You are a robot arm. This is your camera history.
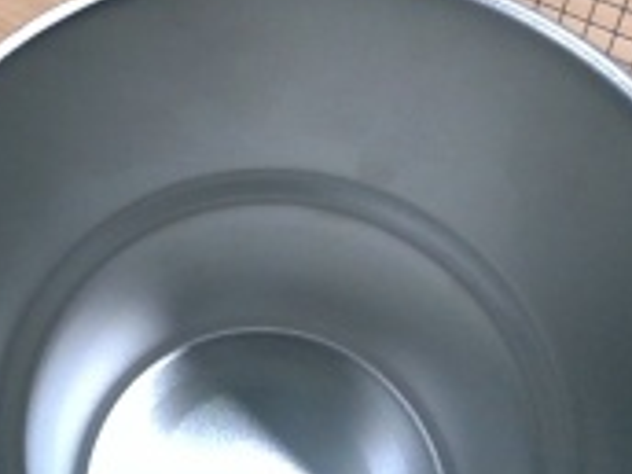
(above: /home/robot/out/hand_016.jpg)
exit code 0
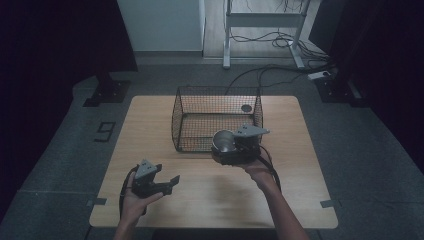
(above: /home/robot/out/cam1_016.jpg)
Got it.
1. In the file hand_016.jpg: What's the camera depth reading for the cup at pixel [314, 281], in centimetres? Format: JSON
{"answer_cm": 11.5}
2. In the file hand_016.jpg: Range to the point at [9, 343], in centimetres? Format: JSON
{"answer_cm": 8.4}
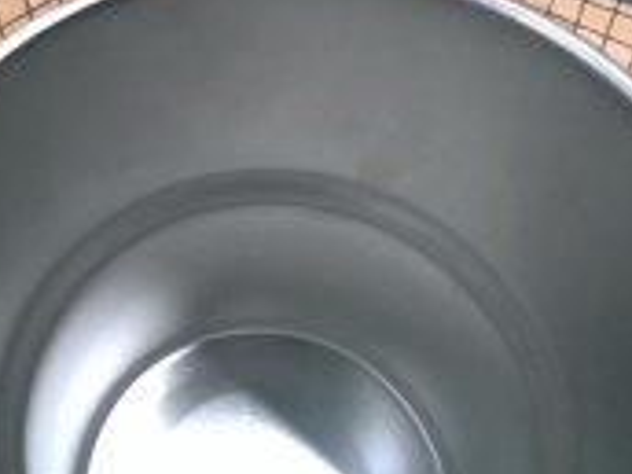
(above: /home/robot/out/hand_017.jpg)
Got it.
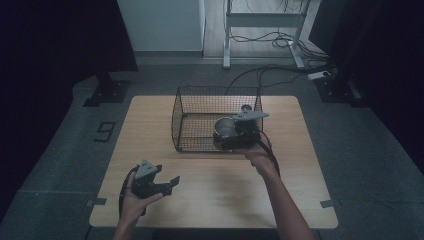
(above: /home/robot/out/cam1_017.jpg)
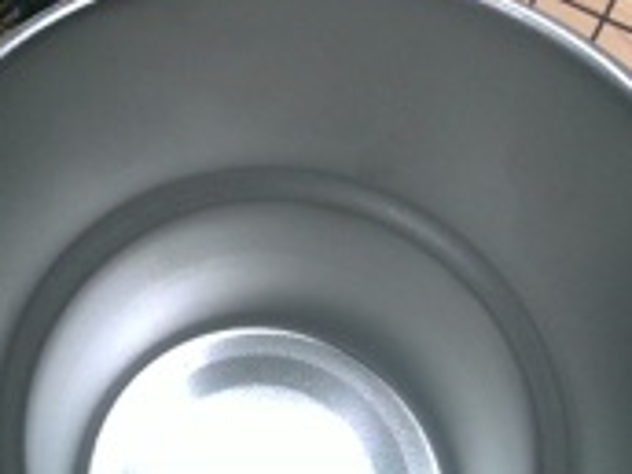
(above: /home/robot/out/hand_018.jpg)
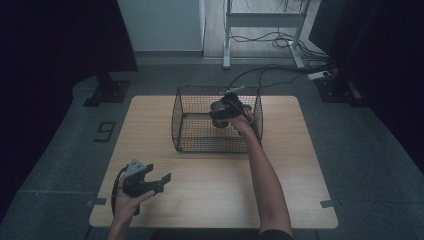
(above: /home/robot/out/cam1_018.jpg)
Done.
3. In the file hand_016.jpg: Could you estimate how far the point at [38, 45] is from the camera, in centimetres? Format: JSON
{"answer_cm": 7.2}
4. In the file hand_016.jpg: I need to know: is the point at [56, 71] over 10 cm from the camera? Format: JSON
{"answer": false}
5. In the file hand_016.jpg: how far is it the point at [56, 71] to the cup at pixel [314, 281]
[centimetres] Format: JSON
{"answer_cm": 5.2}
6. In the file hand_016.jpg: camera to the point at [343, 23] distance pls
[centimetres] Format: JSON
{"answer_cm": 8.5}
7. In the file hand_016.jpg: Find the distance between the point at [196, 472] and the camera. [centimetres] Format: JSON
{"answer_cm": 10.9}
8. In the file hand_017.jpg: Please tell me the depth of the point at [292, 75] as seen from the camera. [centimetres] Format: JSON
{"answer_cm": 9.0}
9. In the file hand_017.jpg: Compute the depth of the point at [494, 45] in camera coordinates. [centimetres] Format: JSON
{"answer_cm": 8.2}
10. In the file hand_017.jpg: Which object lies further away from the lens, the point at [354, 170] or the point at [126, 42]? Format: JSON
{"answer": "point at [354, 170]"}
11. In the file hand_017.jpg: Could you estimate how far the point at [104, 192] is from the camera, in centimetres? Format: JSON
{"answer_cm": 9.1}
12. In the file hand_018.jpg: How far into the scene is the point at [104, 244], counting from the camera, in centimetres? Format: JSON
{"answer_cm": 9.7}
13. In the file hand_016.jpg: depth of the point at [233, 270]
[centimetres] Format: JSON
{"answer_cm": 11.1}
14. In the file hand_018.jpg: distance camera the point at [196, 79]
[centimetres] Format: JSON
{"answer_cm": 8.9}
